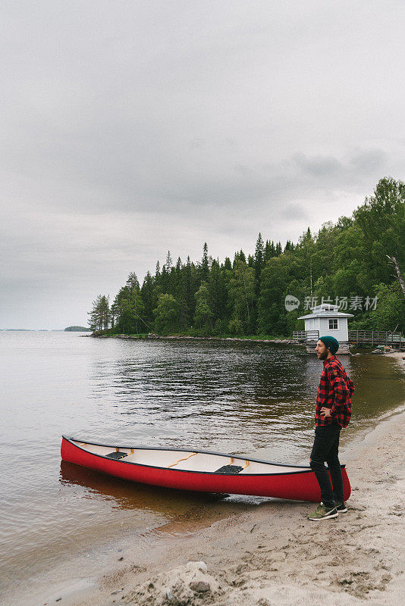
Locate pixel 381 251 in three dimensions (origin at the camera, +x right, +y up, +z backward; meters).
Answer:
(24.96, 7.15, -50.62)

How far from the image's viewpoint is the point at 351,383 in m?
5.70

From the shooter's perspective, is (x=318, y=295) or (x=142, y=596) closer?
(x=142, y=596)

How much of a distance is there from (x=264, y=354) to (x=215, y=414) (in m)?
33.1

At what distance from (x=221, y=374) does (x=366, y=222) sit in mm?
36848

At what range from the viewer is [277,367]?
33.3 meters

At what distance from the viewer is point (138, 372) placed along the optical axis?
1304 inches

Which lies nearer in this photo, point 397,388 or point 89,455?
point 89,455

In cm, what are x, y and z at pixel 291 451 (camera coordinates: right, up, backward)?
(258, -429, -1048)

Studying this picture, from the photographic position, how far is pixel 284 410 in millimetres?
16094

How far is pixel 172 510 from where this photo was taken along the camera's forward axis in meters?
7.21

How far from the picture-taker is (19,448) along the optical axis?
471 inches

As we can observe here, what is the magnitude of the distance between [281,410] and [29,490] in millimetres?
10588

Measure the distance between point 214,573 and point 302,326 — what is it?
75.4 m

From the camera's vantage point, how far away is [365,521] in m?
5.27

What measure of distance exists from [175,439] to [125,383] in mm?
15149

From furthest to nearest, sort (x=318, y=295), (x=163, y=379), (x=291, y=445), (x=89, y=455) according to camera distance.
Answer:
(x=318, y=295), (x=163, y=379), (x=291, y=445), (x=89, y=455)

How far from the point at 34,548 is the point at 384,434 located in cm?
992

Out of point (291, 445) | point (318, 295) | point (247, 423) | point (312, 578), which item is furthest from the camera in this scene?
point (318, 295)

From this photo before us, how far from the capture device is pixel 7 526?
6883 millimetres

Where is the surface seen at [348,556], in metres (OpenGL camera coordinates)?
(1.75, -3.04, -4.34)

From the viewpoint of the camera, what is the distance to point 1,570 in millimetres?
5508

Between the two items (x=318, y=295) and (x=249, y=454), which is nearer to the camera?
(x=249, y=454)
